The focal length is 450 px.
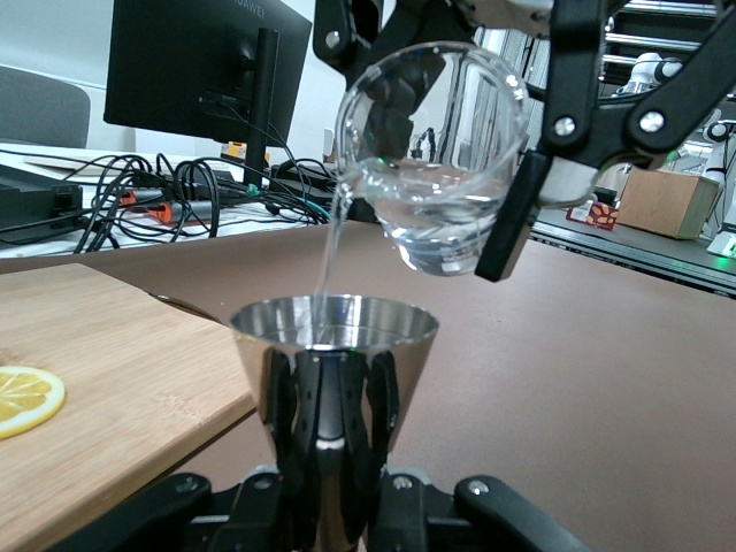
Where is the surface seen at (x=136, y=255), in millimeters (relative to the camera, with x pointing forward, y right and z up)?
(485, -258, 27)

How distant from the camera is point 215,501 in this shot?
10.9 cm

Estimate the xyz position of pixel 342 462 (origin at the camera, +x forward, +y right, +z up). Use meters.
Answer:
(0.096, -0.007, -0.040)

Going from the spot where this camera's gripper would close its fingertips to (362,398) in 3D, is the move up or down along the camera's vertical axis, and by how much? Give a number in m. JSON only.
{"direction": "up", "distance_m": 0.037}

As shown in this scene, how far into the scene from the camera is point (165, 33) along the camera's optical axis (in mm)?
739

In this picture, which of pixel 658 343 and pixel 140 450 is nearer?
pixel 140 450

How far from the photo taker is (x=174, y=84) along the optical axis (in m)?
0.790

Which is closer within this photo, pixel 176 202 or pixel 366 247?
pixel 176 202

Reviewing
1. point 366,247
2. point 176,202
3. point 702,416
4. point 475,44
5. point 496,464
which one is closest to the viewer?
point 475,44

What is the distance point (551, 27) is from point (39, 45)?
248.5cm

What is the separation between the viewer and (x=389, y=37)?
188 millimetres

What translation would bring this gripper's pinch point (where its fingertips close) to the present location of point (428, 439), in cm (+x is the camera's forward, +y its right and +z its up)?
(12.4, 4.7, -4.1)

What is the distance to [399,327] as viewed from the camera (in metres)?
0.132

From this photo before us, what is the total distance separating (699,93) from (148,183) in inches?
28.04

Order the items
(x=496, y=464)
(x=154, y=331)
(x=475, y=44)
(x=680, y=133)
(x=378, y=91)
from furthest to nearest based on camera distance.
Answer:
(x=154, y=331) > (x=496, y=464) > (x=378, y=91) > (x=475, y=44) > (x=680, y=133)

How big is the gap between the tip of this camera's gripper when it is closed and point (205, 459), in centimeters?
10.7

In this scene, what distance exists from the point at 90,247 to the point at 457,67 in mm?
443

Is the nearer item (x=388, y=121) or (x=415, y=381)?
(x=415, y=381)

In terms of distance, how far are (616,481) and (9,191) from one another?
58.5 cm

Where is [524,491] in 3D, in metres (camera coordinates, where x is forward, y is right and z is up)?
(0.261, 0.090, -0.124)

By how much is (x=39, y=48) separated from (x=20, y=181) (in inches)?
77.83

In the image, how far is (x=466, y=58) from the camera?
0.646 ft

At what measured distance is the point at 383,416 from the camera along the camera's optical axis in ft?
0.324

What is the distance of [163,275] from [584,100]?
0.420 metres

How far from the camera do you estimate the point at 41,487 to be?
179mm

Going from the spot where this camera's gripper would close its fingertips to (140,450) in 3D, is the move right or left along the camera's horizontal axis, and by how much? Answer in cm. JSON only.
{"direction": "left", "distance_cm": 9.8}

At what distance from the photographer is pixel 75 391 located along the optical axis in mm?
234
